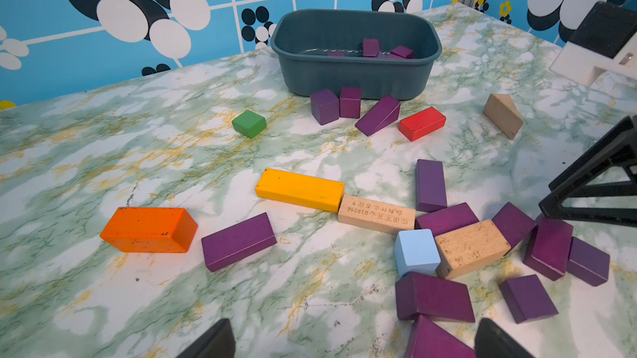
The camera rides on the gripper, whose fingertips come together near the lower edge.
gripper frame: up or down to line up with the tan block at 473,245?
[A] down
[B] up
A

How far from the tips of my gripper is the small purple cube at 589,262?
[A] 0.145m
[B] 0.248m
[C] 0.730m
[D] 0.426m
B

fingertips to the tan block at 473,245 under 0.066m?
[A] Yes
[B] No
B

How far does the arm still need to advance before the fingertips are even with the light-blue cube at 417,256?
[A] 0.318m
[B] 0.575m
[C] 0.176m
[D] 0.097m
D

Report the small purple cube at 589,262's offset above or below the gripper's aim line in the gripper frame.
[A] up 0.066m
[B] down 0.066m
B

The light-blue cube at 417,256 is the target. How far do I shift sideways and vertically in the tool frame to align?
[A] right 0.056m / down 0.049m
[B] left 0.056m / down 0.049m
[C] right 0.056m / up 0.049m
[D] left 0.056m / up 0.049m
A

